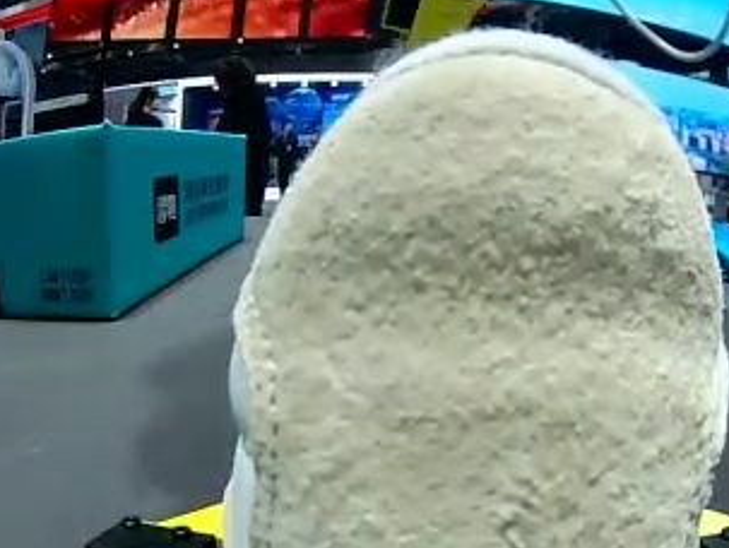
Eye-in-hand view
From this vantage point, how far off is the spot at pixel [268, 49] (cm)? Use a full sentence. The range from the camera to the spot at pixel [268, 49] is 499.3 centimeters.
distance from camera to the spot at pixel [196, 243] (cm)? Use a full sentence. Measured from the camera, the spot at pixel [196, 243] is 51.2 centimeters away.
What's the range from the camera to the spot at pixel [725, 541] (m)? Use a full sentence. From the viewpoint of this photo, the spot at pixel [725, 541] is 0.058 meters away.
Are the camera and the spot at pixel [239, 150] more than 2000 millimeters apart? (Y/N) N
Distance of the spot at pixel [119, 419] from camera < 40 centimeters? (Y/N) Y
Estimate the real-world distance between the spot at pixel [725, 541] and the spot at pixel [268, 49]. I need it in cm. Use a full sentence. The spot at pixel [268, 49] lies at a distance from the spot at pixel [725, 541] of about 561.2 centimeters.
